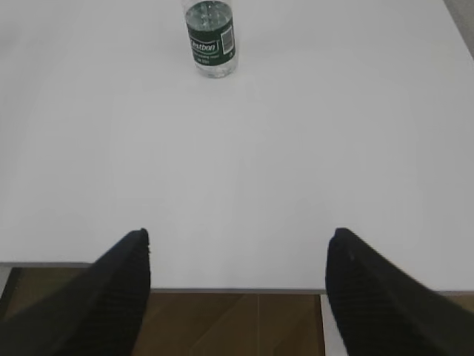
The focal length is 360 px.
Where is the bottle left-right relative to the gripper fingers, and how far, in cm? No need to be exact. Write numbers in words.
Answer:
Left: two centimetres
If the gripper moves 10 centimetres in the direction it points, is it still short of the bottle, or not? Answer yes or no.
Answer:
Yes
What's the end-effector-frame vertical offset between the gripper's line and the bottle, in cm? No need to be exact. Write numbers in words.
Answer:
Up: five centimetres
